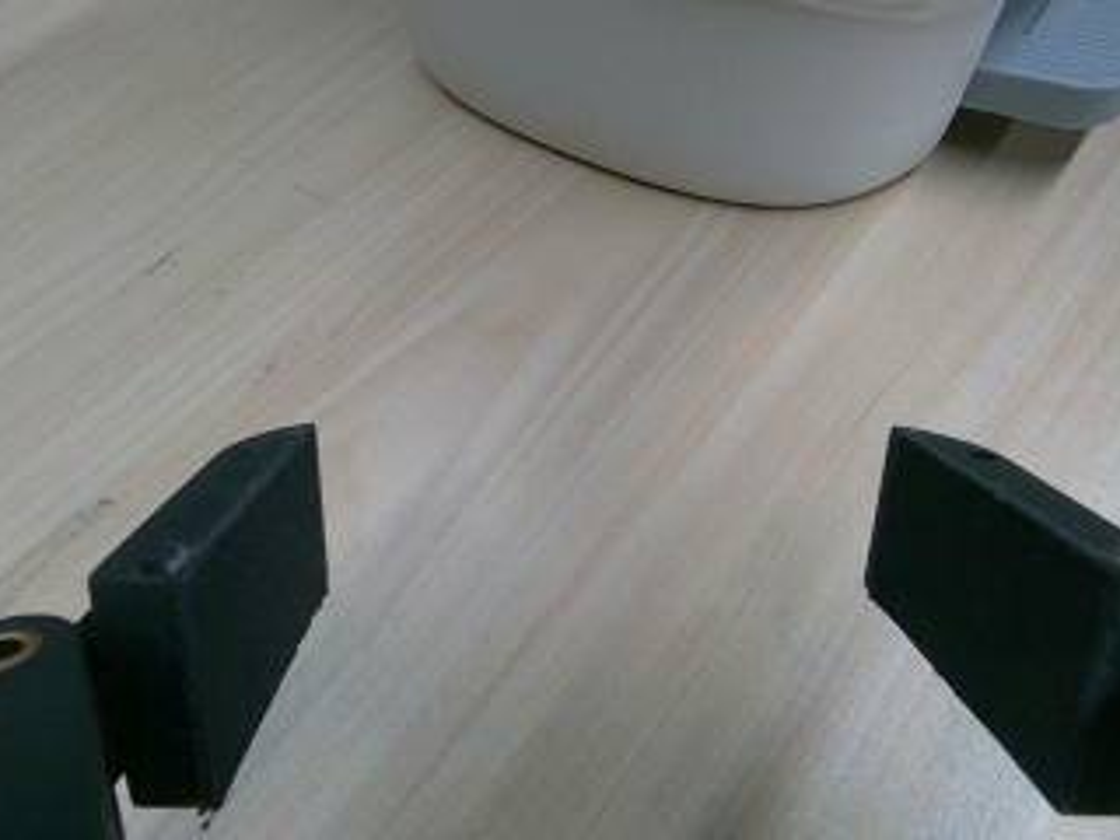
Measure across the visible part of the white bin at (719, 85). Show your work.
Physical size: about 13.4 cm
Edges: (463, 103), (957, 103)
Size in the image = 957 - 463 = 494 px
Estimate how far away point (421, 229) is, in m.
0.21
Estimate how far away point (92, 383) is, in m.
0.19
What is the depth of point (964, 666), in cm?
8.5
